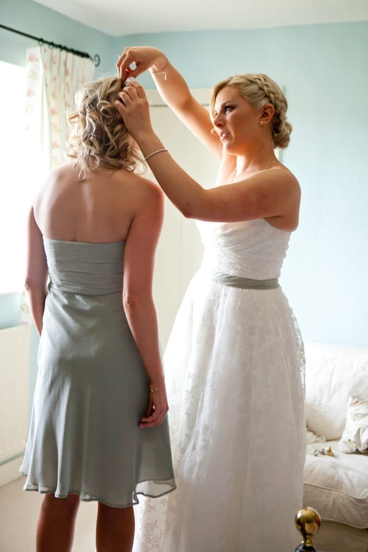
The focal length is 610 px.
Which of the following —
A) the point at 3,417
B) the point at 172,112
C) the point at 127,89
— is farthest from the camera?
the point at 172,112

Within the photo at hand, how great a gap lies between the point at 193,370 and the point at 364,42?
8.29ft

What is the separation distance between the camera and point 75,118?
5.58ft

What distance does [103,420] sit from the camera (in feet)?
5.63

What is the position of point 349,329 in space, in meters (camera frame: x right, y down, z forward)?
(1.02, 0.33, 3.74)

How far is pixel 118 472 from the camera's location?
1.73 meters

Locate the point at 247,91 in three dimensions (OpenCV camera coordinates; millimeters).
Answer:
(202, -587, 1933)

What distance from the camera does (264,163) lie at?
6.57 feet

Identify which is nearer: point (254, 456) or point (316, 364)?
point (254, 456)

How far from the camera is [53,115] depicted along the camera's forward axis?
3477 mm

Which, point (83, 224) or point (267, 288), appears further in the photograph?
point (267, 288)

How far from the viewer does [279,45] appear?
148 inches

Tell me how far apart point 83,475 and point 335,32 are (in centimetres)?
301

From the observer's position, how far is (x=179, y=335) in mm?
2148

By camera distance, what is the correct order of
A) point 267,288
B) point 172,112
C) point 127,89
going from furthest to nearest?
point 172,112
point 267,288
point 127,89

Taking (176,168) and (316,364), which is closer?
(176,168)

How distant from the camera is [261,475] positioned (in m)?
1.93

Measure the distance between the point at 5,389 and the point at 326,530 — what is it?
179 cm

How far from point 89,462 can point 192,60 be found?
119 inches

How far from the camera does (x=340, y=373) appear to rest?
3240mm

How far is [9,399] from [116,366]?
72.1 inches

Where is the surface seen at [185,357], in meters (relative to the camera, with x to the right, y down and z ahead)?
(0.01, 0.28, 2.12)

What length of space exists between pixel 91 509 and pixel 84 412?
5.34 ft
